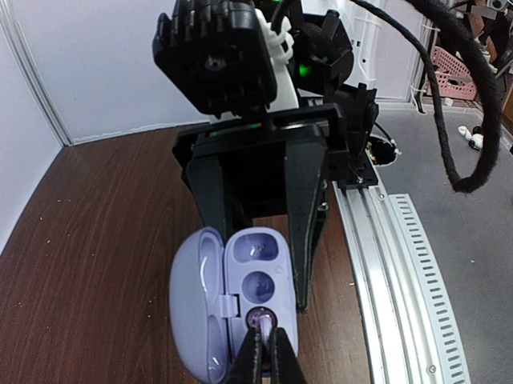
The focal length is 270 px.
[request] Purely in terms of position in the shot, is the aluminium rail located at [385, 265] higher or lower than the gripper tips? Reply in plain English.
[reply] In the shot, the aluminium rail located at [385, 265] appears higher than the gripper tips.
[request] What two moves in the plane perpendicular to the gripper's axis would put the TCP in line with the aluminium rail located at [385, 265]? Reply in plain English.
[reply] It's 16.4 centimeters right and 13.5 centimeters down in the gripper's frame.
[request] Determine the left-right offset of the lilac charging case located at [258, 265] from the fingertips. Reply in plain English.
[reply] Approximately 0.3 centimeters left.
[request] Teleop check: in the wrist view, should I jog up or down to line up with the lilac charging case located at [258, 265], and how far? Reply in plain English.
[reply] Estimate: 2.1 centimeters up.
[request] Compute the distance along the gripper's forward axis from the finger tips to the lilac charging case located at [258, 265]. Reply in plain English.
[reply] Looks like 2.1 centimeters.
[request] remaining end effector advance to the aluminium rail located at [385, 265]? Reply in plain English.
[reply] Still 21.1 centimeters.
